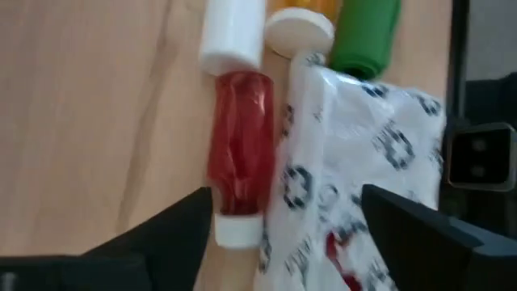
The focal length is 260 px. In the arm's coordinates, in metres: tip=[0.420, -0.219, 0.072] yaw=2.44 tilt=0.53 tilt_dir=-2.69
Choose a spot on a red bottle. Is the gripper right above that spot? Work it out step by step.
Red bottle: pixel (241, 158)
Spot straight below the gripper: (258, 190)
Gap right in the image: about -0.010 m
Gap up in the image: about 0.019 m
Image right, in the arm's axes = (cos(yaw), sin(yaw)) = (cos(2.44), sin(2.44)) = (-0.764, 0.645)
Image up, in the arm's axes = (-sin(yaw), cos(yaw)) = (-0.645, -0.764)
Move = gap right * image right + gap up * image up = -0.010 * (-0.764, 0.645) + 0.019 * (-0.645, -0.764) = (-0.005, -0.021) m
Target = tip + move = (0.420, -0.219) + (-0.005, -0.021) = (0.415, -0.240) m
Length of the move = sqrt((-0.005)^2 + (-0.021)^2) = 0.022 m
Lined up (within 0.02 m)? 0.022 >= 0.02, so no
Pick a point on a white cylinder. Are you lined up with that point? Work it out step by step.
White cylinder: pixel (232, 40)
Spot straight below the gripper: (258, 190)
Gap right in the image: about -0.018 m
Gap up in the image: about 0.087 m
Image right, in the arm's axes = (cos(yaw), sin(yaw)) = (cos(2.44), sin(2.44)) = (-0.764, 0.645)
Image up, in the arm's axes = (-sin(yaw), cos(yaw)) = (-0.645, -0.764)
Move = gap right * image right + gap up * image up = -0.018 * (-0.764, 0.645) + 0.087 * (-0.645, -0.764) = (-0.042, -0.078) m
Target = tip + move = (0.420, -0.219) + (-0.042, -0.078) = (0.378, -0.297) m
Length of the move = sqrt((-0.042)^2 + (-0.078)^2) = 0.089 m
Lined up (within 0.02 m)? 0.089 >= 0.02, so no
